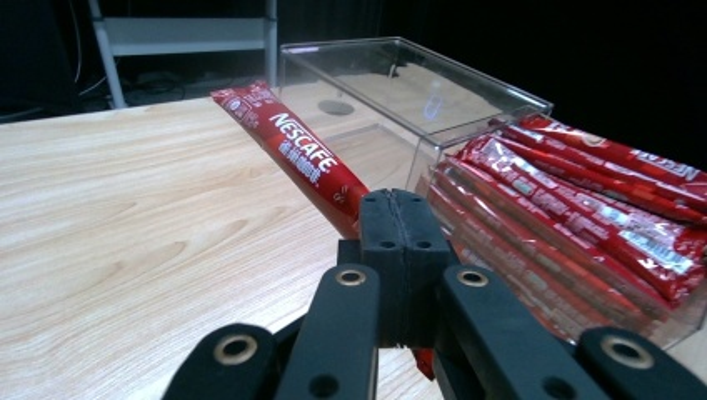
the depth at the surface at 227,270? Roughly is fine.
26cm
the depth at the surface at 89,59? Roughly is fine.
151cm
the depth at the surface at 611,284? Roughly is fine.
18cm
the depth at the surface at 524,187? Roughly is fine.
23cm
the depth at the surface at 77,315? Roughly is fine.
21cm
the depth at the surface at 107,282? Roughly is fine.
23cm
